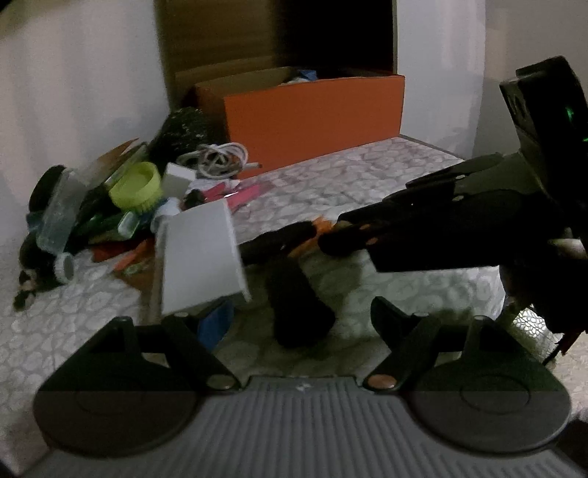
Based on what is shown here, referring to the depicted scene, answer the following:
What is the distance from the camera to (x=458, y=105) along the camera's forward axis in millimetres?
915

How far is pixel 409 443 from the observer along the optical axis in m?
0.038

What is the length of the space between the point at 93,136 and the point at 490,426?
519 millimetres

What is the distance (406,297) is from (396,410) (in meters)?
0.138

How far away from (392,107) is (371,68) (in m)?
0.117

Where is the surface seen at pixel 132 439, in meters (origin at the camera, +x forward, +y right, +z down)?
(0.035, -0.033, 0.039)

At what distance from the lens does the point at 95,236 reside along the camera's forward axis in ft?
0.720

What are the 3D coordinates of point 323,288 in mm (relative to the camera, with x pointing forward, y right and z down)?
(186, 14, 35)

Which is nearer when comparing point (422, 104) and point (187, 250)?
point (187, 250)

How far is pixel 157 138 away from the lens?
286 millimetres

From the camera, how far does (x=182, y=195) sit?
0.836 ft

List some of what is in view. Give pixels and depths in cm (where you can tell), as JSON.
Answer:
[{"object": "lime green brush", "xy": [136, 186], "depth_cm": 22.6}, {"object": "orange box", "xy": [312, 114], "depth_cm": 31.9}, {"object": "coiled white cable", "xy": [219, 158]}, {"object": "white flat box", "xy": [200, 257], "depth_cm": 17.2}, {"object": "clear bottle", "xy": [59, 217]}, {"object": "black handle", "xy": [298, 305]}]

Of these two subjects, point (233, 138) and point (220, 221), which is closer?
point (220, 221)

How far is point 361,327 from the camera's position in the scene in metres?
0.160

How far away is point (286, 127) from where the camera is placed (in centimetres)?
31.2

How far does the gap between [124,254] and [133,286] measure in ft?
0.172

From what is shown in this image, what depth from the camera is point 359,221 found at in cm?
18.6

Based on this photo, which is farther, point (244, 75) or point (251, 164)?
point (244, 75)
